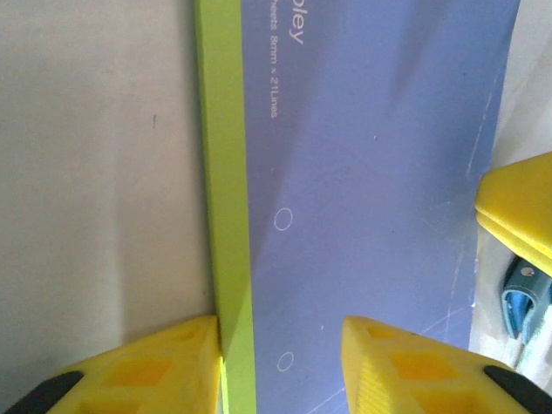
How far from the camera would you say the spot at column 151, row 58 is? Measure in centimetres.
Depth: 6.7 cm.
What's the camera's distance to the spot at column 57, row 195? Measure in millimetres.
About 63 mm.
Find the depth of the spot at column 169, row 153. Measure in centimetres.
Approximately 7.4 cm.
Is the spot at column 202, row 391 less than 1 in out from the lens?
No
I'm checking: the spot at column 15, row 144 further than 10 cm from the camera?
No
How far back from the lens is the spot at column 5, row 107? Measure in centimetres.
I'd estimate 5.6 cm.
